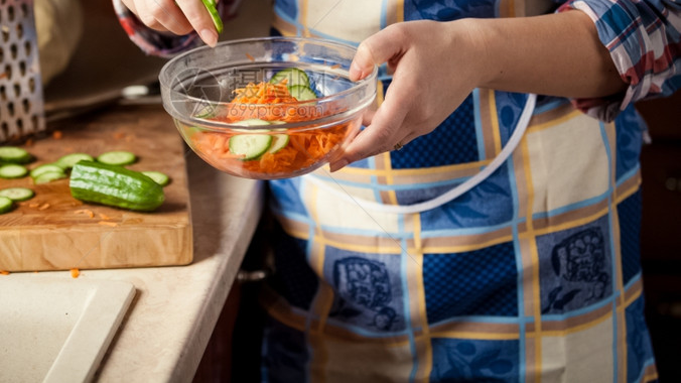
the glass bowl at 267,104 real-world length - 161 mm
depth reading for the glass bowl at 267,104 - 1020 mm
